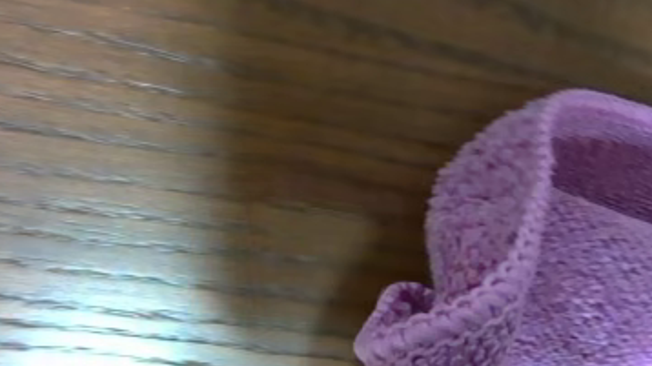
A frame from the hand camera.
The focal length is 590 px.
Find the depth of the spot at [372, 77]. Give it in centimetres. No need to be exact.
12 centimetres.
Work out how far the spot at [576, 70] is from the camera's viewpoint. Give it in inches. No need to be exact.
5 inches.
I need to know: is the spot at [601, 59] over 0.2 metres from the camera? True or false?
False.
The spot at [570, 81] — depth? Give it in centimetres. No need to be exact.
12 centimetres.
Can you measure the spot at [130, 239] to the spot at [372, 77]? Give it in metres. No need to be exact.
0.06 metres.
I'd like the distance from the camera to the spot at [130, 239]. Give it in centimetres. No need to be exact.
12 centimetres.
